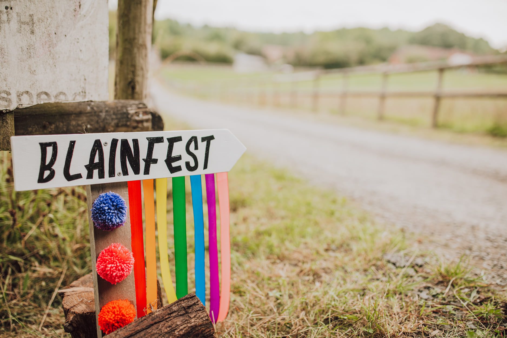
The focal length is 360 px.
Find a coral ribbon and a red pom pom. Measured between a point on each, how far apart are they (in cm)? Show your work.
Coral ribbon: pixel (224, 243), depth ≈ 83.2 cm
Red pom pom: pixel (114, 263), depth ≈ 66.2 cm
Difference across the image ≈ 19.1 cm
Depth difference = 83.2 - 66.2 = 17.0 cm
Straight-line distance = √(difference across the image² + depth difference²) = √(19.1² + 17.0²) = 25.6 cm
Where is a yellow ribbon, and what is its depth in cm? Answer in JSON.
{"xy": [164, 238], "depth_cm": 77.2}
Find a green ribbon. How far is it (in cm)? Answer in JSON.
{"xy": [179, 235], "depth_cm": 76.8}
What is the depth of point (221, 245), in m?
0.832
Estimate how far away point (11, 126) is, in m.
0.761
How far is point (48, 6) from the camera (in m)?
0.762
